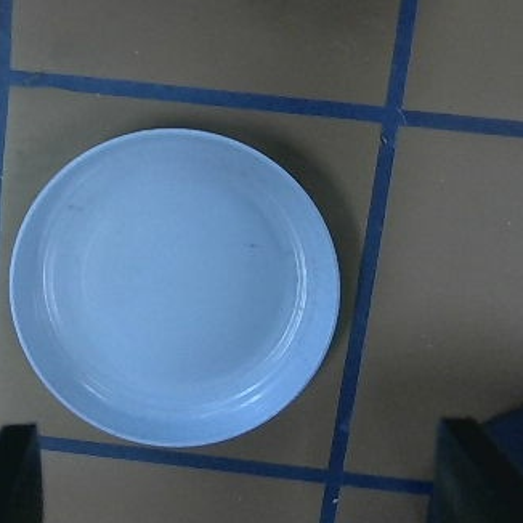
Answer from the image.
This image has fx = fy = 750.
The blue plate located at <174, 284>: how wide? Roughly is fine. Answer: Roughly 20 cm
